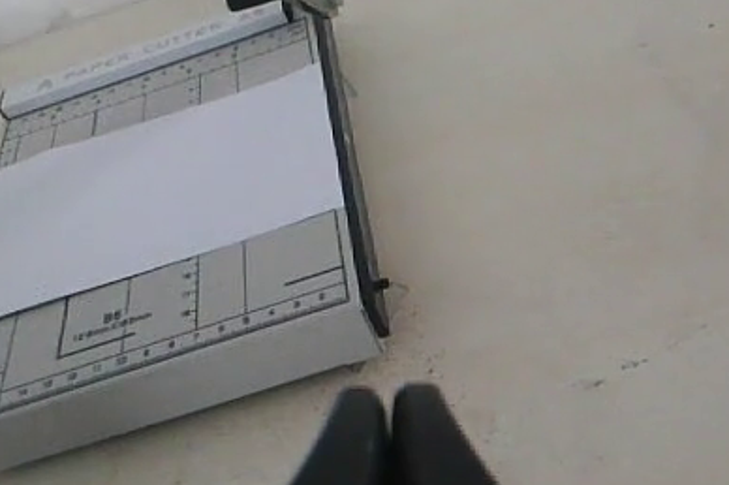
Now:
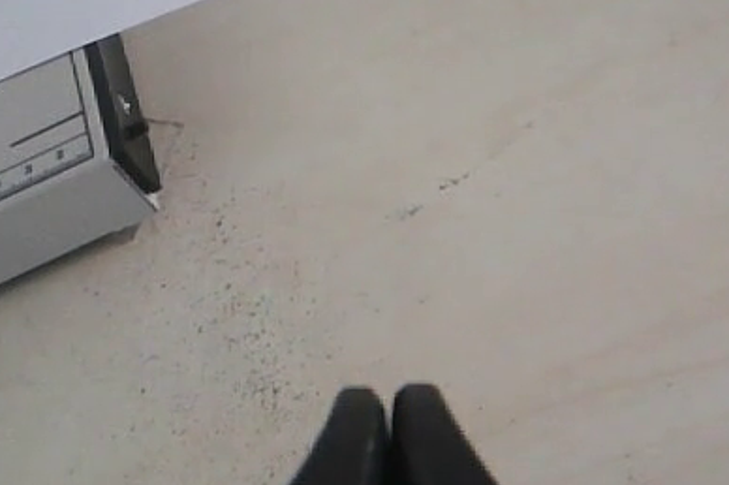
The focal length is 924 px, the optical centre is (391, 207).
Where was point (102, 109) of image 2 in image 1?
[357, 266]
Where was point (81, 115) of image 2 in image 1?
[341, 268]
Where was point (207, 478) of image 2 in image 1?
out of view
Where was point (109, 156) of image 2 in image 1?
[360, 303]
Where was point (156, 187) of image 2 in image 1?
[386, 333]
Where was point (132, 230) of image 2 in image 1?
[359, 366]
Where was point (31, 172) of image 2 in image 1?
[298, 306]
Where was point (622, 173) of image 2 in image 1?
out of view
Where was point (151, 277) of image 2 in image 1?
hidden
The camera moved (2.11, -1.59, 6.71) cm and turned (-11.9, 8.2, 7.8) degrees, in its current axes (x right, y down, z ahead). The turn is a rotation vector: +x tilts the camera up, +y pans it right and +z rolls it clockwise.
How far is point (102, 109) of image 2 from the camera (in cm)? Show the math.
In image 1: (357, 266)
Lens distortion: small
Without the rotation = (357, 266) rotated by (11.9, -8.2, -7.8) degrees = (217, 86)
Parallax in x = 217 - 102 = 115 px
Pixels from centre = 217 - 391 = -174 px
Depth = (focal length * move right - pixels from centre * move ahead) / parallax = (924 * 2.11 - (-174) * 6.71) / 115 = (1949.64 - (-1167.54)) / 115 = 3117.18 / 115 = 27.1 cm
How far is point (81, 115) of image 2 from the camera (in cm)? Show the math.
In image 1: (341, 268)
Lens distortion: small
Without the rotation = (341, 268) rotated by (11.9, -8.2, -7.8) degrees = (201, 90)
Parallax in x = 201 - 81 = 120 px
Pixels from centre = 201 - 391 = -190 px
Depth = (focal length * move right - pixels from centre * move ahead) / parallax = (924 * 2.11 - (-190) * 6.71) / 120 = (1949.64 - (-1274.9)) / 120 = 3224.54 / 120 = 26.9 cm
